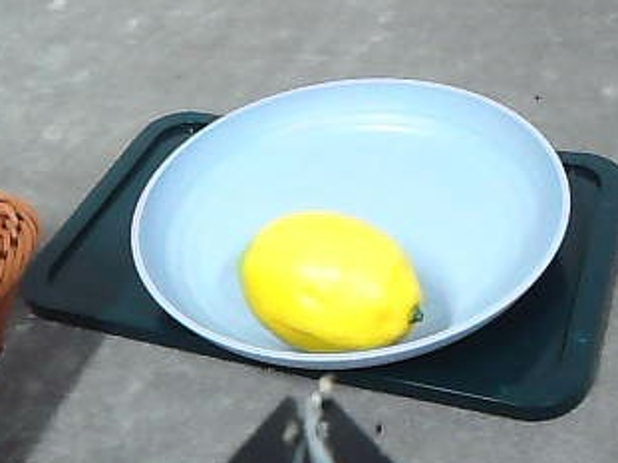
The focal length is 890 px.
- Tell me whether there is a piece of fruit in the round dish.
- Yes, there is a piece of fruit in the dish.
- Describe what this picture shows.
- A yellow lemon sits in a shallow light-blue dish on a dark rectangular tray, with a grey surface beneath and part of an orange-brown woven object at the left edge.
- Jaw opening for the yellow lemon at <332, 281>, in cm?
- 7.0 cm
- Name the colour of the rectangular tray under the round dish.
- The tray is a very dark green, almost black.
